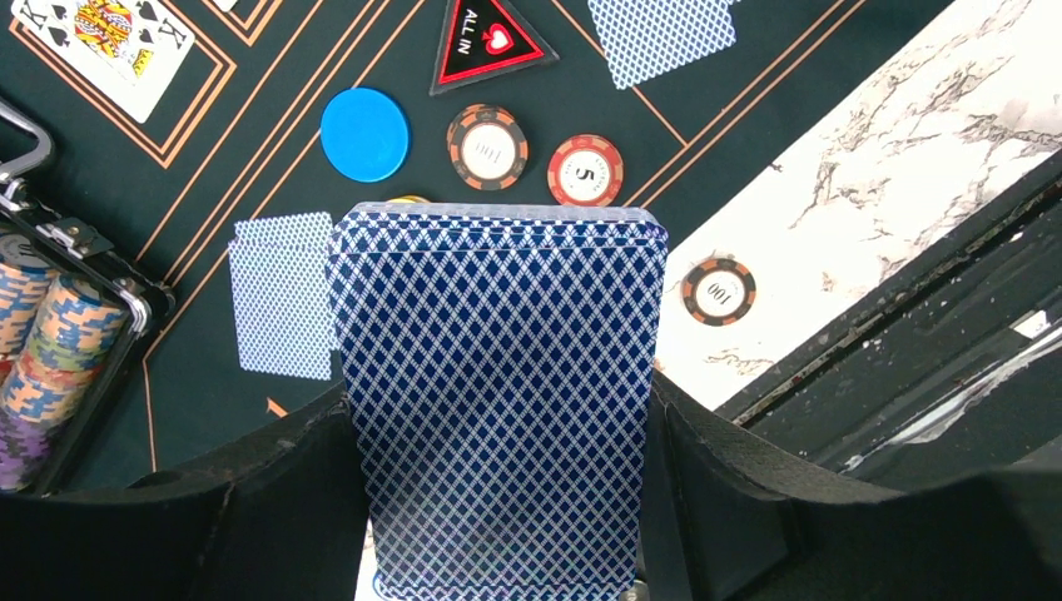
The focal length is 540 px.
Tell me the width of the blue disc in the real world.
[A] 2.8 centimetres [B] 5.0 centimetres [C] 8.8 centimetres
B
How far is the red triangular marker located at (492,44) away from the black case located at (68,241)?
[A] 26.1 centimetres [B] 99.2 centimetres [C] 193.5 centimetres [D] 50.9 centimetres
A
